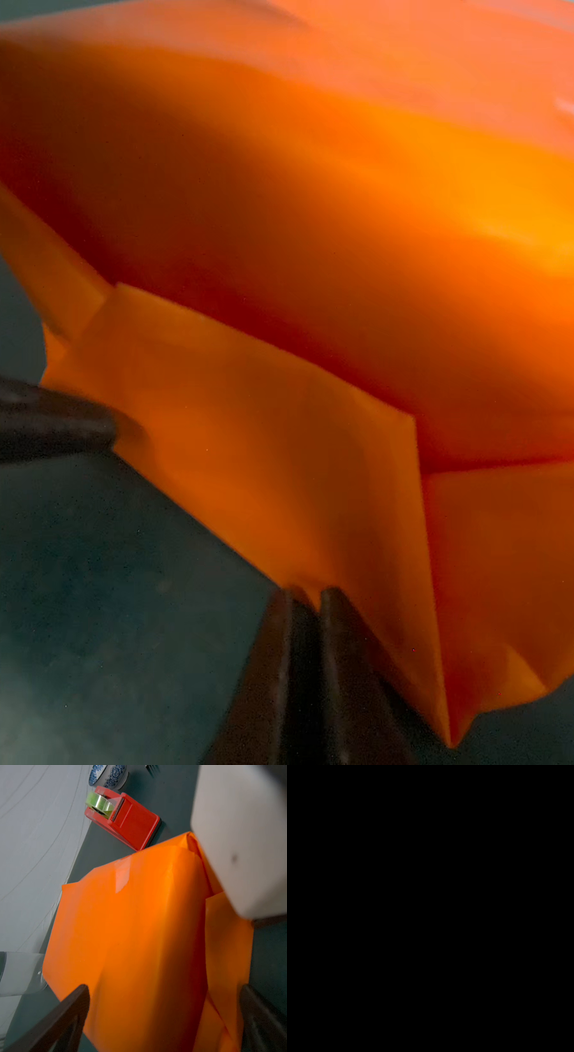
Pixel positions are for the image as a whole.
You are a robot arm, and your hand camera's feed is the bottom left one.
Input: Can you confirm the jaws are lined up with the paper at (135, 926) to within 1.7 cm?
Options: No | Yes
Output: No
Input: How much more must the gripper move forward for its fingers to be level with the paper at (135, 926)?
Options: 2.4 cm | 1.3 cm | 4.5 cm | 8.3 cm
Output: 2.4 cm
